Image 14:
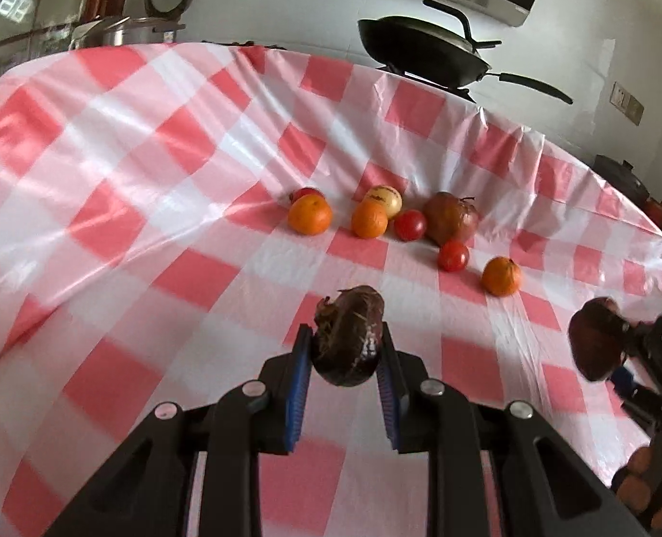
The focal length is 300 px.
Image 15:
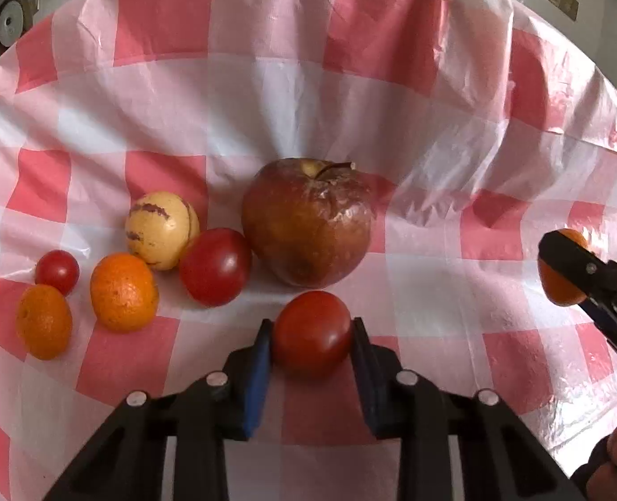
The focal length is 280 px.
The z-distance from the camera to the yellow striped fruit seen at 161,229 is 12 cm.
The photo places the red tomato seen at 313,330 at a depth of 11 cm.
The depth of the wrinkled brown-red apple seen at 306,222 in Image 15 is 11 cm.
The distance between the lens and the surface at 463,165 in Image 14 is 31 cm.
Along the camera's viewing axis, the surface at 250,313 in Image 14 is 20 cm out.
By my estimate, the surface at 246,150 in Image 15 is 14 cm from the camera.
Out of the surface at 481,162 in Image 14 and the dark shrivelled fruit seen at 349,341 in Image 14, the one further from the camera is the surface at 481,162 in Image 14.
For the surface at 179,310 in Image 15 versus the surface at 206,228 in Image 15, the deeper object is the surface at 206,228 in Image 15.
